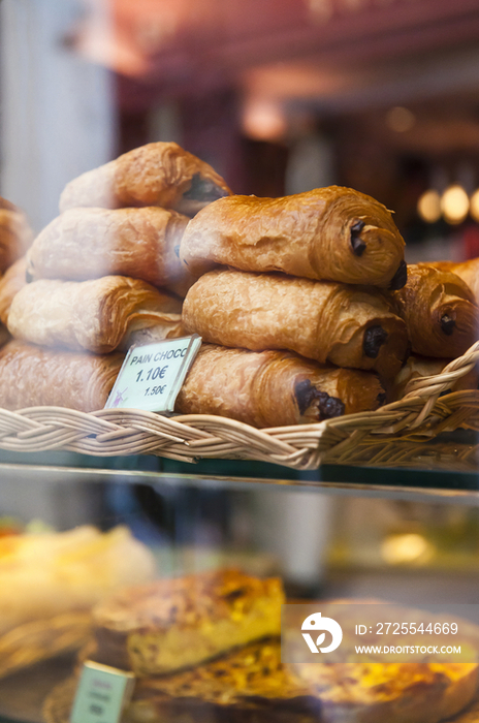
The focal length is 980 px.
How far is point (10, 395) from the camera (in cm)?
59.2
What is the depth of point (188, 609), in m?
0.657
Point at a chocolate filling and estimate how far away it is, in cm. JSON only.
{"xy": [319, 397], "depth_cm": 49.0}
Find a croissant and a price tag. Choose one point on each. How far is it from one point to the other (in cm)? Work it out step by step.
Croissant: pixel (299, 238), depth: about 50.4 cm
Price tag: pixel (154, 375), depth: about 54.3 cm
Difference across the image: about 10.5 cm
Depth difference = 54.3 - 50.4 = 3.9 cm
Distance = sqrt(difference across the image^2 + depth difference^2) = sqrt(10.5^2 + 3.9^2) = 11.2 cm
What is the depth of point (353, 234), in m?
0.490
